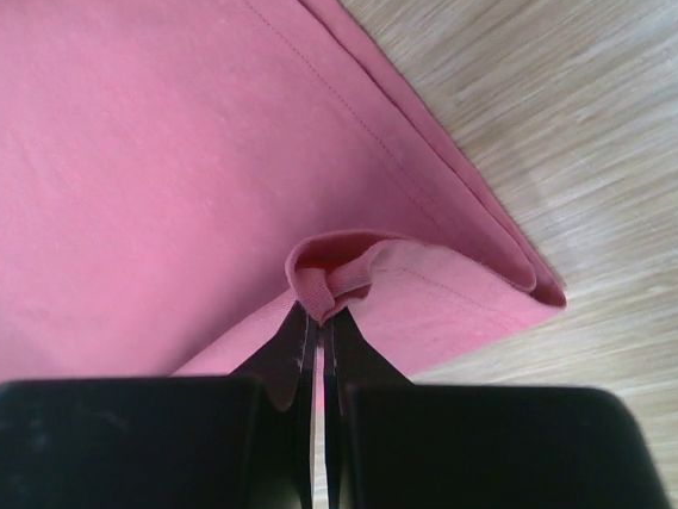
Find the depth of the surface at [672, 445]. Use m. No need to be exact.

Around 0.20 metres.

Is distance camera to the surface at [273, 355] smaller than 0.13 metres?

yep

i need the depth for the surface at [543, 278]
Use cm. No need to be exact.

The surface at [543, 278] sits about 19 centimetres away.

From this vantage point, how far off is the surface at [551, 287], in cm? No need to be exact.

Estimated at 19 centimetres.

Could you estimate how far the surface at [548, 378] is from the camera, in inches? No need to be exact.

Roughly 8 inches.

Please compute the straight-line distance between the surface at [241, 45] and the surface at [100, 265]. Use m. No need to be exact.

0.19 metres or so.

